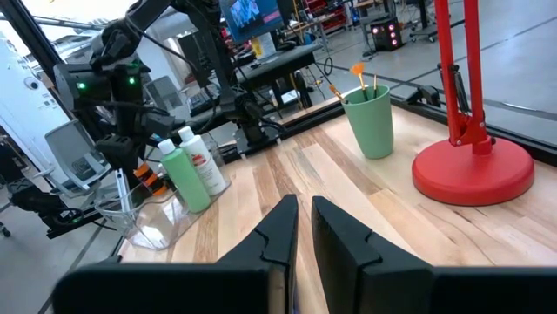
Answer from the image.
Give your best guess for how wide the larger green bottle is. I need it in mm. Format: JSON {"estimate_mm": 50}
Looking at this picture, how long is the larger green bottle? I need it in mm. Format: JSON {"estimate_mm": 167}
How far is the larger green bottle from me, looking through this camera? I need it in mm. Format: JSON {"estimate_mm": 570}
